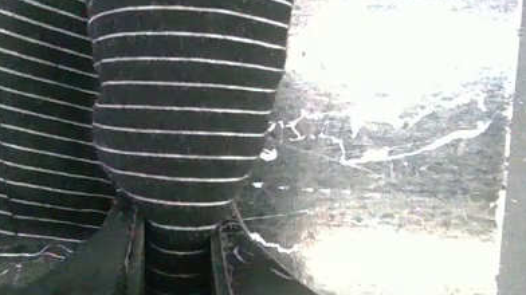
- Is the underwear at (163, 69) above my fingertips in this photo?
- Yes.
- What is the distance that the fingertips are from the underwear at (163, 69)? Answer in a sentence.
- I'd put it at 55 mm.
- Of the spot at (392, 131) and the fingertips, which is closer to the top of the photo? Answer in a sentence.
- The spot at (392, 131) is nearer the top of the photo than the fingertips.
